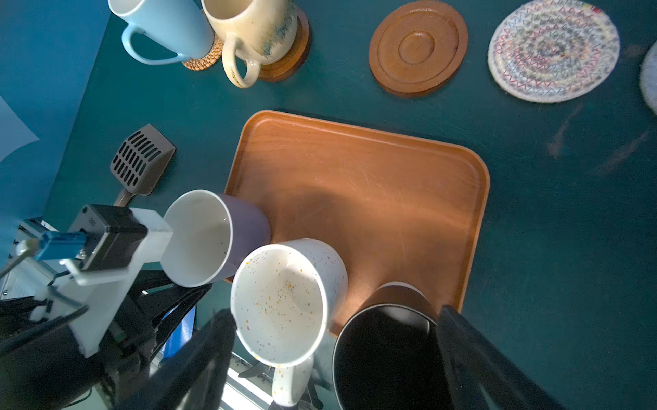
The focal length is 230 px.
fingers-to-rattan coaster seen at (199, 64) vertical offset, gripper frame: Up 89mm
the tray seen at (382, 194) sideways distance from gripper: Right 63mm
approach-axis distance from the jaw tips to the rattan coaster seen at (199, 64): 370mm
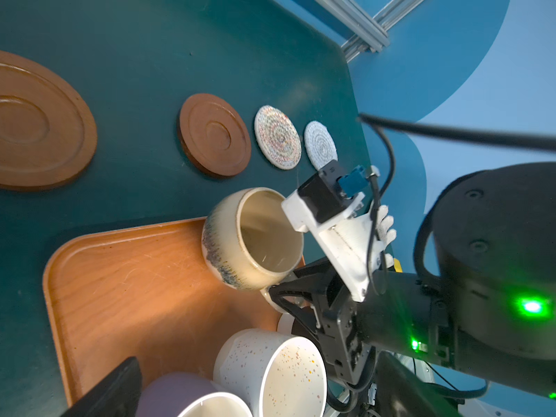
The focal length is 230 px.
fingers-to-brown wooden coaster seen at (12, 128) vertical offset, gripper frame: Up 71mm
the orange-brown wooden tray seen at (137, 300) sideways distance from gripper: Left 114mm
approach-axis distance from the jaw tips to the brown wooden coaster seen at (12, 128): 143mm
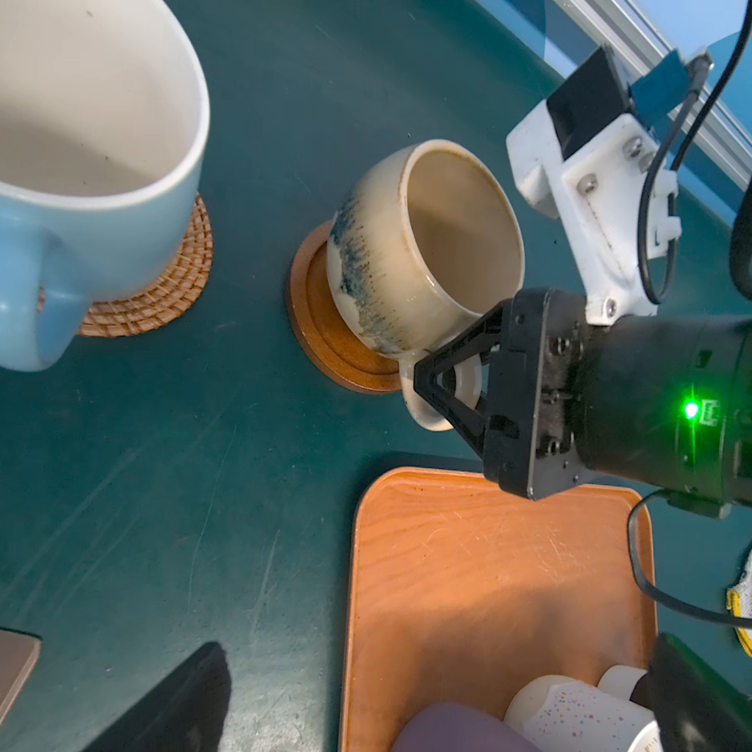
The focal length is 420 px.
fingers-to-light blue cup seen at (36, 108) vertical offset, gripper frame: Up 113mm
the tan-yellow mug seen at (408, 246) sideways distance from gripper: Left 9mm
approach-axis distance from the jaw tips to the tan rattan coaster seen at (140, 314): 143mm
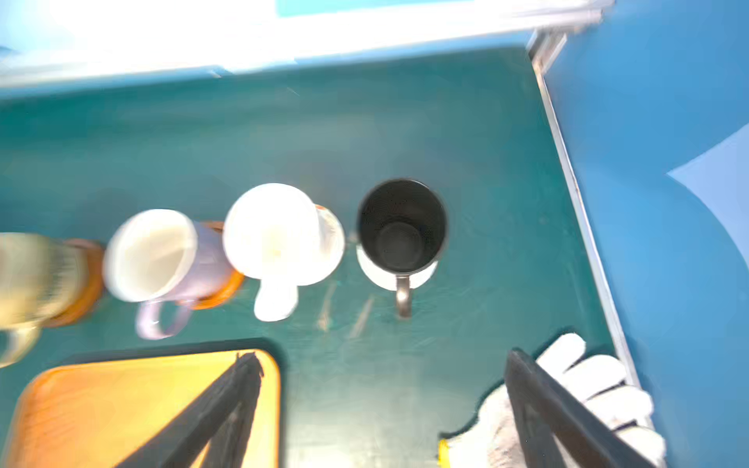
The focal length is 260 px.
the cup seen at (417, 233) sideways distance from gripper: Right 56mm
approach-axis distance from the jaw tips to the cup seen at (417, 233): 228mm
